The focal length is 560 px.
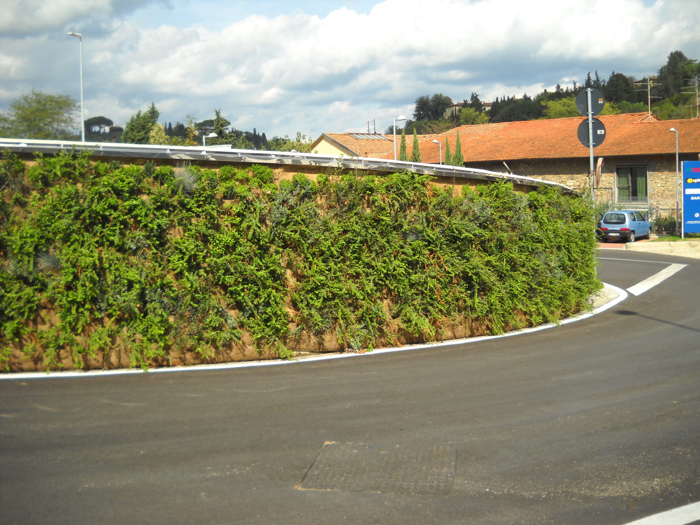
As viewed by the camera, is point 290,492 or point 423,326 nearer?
point 290,492

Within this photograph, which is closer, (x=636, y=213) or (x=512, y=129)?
(x=636, y=213)

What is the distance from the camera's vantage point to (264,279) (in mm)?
8352

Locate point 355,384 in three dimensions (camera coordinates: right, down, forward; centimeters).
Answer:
(7, 154, 707)

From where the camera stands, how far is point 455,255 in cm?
976

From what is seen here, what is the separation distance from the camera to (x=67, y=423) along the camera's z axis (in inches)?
226

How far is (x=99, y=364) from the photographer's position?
25.7 ft

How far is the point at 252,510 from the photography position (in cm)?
412

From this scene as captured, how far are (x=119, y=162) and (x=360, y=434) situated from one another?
16.9ft

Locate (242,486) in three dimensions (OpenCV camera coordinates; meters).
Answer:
(-0.86, 1.78, 4.48)

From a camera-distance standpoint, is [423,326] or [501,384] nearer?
[501,384]

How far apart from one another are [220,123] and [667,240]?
82.5 feet

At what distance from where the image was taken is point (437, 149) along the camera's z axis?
48.2 metres

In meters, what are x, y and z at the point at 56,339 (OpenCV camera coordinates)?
(-3.96, 1.04, 7.58)

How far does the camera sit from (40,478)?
181 inches

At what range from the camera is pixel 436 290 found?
375 inches

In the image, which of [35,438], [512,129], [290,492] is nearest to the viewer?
[290,492]

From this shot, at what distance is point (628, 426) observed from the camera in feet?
18.5

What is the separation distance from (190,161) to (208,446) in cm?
452

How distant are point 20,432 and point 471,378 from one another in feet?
16.9

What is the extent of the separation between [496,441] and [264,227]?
15.6 ft

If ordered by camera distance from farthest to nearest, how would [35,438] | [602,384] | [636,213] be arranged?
[636,213], [602,384], [35,438]

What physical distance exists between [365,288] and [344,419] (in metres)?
3.31
